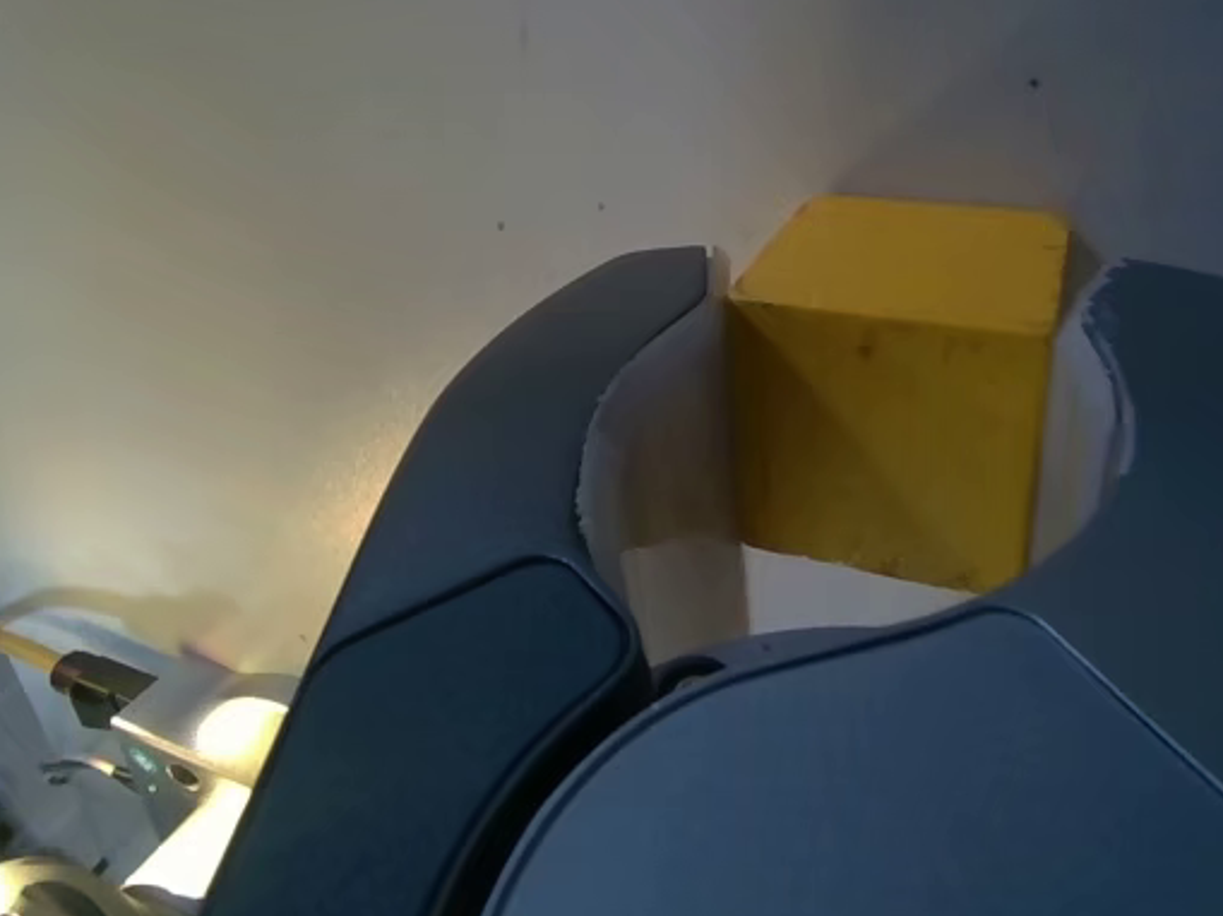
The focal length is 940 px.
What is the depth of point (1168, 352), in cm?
8.4
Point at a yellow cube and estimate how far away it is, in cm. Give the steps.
Position in the image: (892, 323)
Opposite edges: (731, 366), (1041, 406)
Span in pixels = sqrt((1041 - 731)^2 + (406 - 366)^2) = 313 px
Actual span: about 3.6 cm
Distance from the camera = focal length * actual span / span in pixels = 940 * 3.6 / 313 = 10.8 cm
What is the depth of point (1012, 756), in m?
0.055
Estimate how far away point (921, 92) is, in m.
0.136
